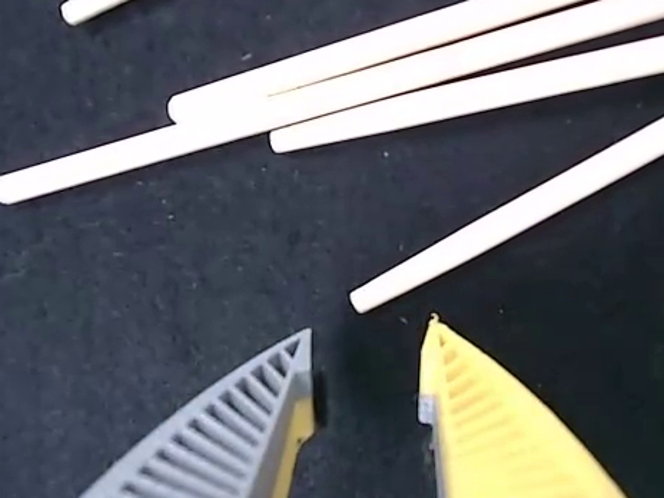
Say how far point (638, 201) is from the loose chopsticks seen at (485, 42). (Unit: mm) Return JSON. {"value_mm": 40}
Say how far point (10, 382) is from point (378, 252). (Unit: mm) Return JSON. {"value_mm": 84}
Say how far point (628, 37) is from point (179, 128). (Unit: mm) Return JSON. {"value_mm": 85}
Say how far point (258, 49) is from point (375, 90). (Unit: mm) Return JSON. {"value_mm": 25}
